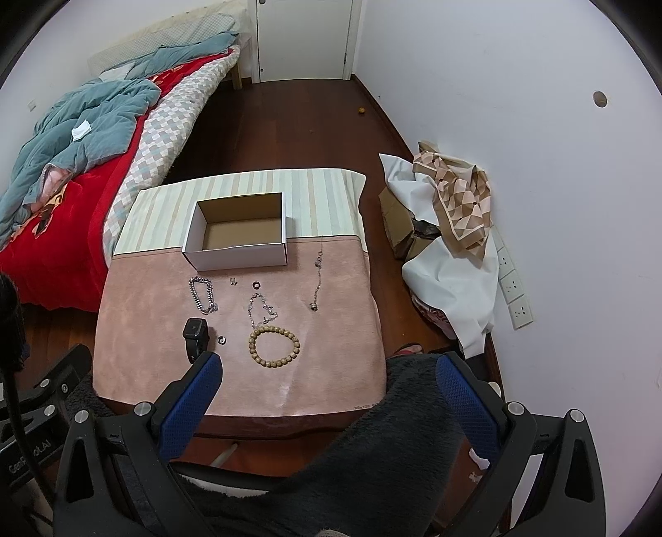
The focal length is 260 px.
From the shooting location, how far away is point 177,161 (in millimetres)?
1235

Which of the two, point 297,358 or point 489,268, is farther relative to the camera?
point 489,268

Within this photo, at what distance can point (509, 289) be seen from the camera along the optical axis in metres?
0.705

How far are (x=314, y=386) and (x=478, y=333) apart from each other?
606 millimetres

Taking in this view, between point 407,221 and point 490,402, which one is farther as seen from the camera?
point 407,221

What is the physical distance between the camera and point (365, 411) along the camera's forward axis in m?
0.367

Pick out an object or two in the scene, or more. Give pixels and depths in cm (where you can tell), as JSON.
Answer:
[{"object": "open white cardboard box", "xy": [238, 234], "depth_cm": 49.1}, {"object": "thin chain", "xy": [317, 275]}, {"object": "silver chain bracelet", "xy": [203, 295]}, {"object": "thin necklace", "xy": [261, 308]}, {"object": "black smartwatch", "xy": [195, 333], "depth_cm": 34.9}, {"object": "wooden bead bracelet", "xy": [273, 346]}]

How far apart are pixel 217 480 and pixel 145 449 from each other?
1.333 feet

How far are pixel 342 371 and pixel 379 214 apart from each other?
0.896 m

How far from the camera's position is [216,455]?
0.663 meters

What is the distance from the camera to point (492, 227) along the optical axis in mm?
754

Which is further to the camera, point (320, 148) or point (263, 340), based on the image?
point (320, 148)

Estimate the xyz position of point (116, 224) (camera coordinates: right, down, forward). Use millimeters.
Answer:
(-529, -140, 459)

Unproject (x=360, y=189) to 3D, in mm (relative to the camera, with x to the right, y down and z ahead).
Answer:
(83, -242, 643)

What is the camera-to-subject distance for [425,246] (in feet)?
2.805

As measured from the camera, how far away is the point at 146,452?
0.043 metres

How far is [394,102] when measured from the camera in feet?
4.268

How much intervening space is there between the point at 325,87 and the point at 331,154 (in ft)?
3.665
